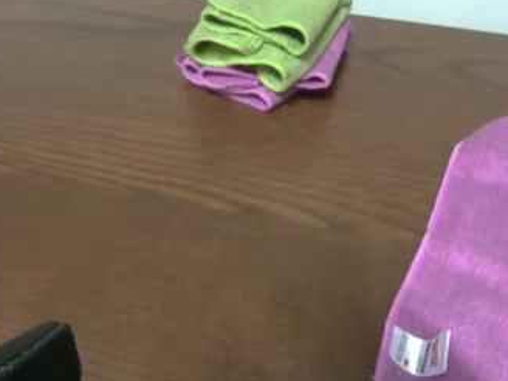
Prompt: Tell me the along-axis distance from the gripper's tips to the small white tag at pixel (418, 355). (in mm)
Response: 123 millimeters

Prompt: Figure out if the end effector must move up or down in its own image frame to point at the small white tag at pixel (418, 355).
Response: down

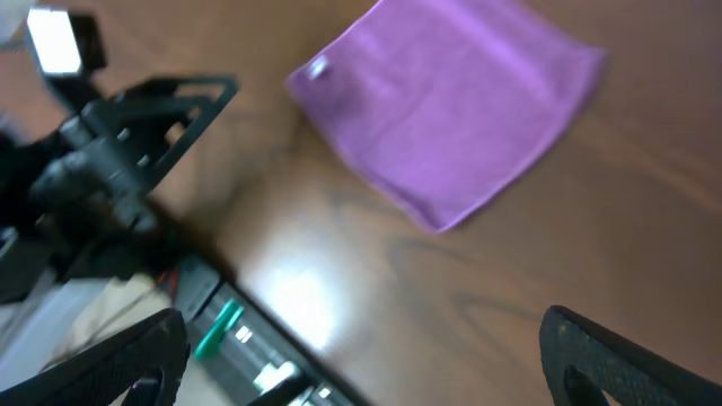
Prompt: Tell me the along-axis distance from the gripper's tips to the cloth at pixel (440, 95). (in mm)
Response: 399 millimeters

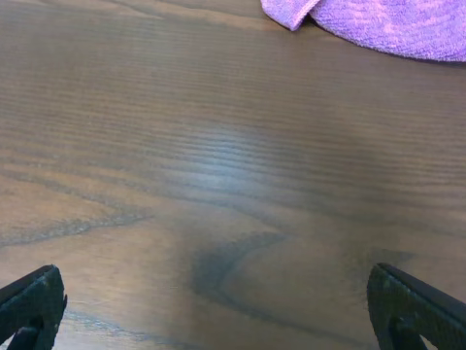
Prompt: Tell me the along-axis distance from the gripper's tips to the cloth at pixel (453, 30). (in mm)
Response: 200 millimeters

